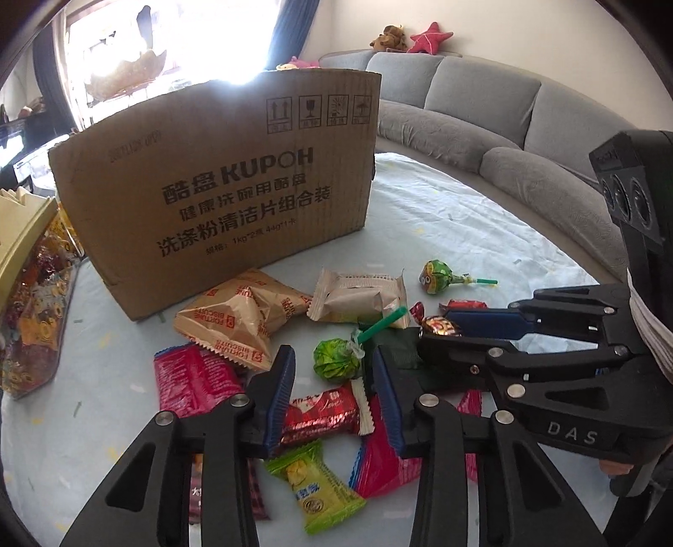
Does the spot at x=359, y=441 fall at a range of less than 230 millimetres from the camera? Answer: yes
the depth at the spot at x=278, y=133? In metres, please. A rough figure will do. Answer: Its depth is about 0.14 metres.
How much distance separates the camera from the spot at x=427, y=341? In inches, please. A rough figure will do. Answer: About 5 inches from the camera.
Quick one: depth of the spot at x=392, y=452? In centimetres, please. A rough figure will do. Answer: Roughly 10 centimetres from the viewpoint.
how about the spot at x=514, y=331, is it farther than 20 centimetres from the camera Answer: no
